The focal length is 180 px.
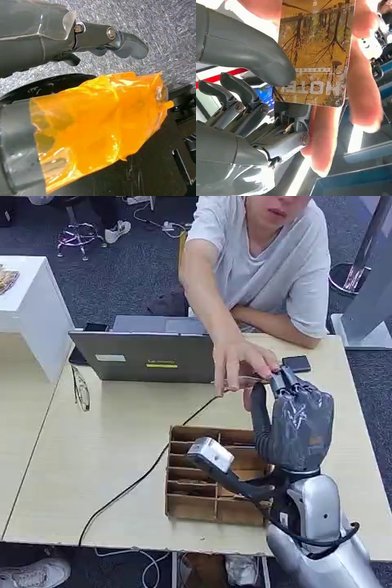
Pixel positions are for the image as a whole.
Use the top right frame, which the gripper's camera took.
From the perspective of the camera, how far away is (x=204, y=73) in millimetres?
3595

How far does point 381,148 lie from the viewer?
8.023ft

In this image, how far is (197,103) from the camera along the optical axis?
3604 millimetres

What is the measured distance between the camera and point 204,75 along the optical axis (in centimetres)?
359.7

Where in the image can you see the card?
(315, 53)
